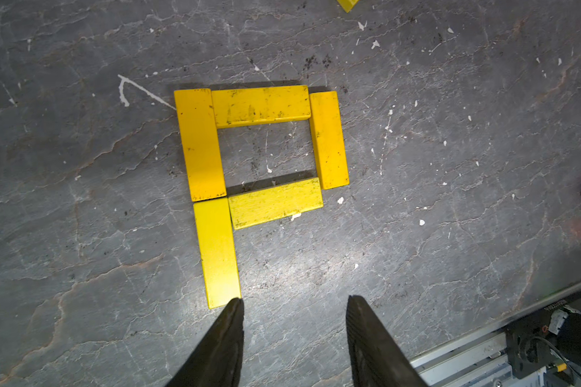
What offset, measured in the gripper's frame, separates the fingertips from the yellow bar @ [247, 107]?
Left: 4.4 centimetres; up: 4.3 centimetres; forward: 16.0 centimetres.

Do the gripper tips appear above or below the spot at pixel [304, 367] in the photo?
Above.

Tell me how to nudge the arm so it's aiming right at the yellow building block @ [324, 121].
Right: 2.8 centimetres; up: 2.6 centimetres.

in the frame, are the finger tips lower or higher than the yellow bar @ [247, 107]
Lower.

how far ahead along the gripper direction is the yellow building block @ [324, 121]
17.5 centimetres.

